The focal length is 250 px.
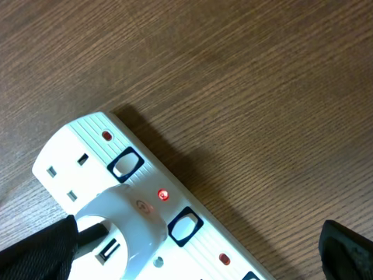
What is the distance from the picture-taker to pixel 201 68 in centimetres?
17.6

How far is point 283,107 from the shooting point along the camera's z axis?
163mm

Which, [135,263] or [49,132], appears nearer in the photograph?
[135,263]

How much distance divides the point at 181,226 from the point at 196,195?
0.090ft

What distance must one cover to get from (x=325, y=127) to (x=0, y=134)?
25.0cm

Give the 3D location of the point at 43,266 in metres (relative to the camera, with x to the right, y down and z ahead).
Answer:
(-0.044, 0.039, 0.079)

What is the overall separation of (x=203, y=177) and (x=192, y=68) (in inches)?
3.04

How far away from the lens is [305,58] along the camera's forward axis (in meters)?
0.16

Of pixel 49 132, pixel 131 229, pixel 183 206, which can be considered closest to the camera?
pixel 131 229

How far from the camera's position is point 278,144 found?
0.16m

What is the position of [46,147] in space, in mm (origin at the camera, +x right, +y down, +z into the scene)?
(-94, 5, 173)

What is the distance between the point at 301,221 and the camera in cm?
15.9

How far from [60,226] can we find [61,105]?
139 millimetres

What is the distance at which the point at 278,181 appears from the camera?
16.3 centimetres

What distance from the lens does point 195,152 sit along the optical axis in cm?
17.6

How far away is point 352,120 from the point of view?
0.501 feet

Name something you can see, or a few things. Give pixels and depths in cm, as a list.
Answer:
- white adapter (120,226): 12.2 cm
- red light (162,194): 15.8 cm
- socket (85,152): 16.7 cm

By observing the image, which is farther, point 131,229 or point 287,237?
point 287,237
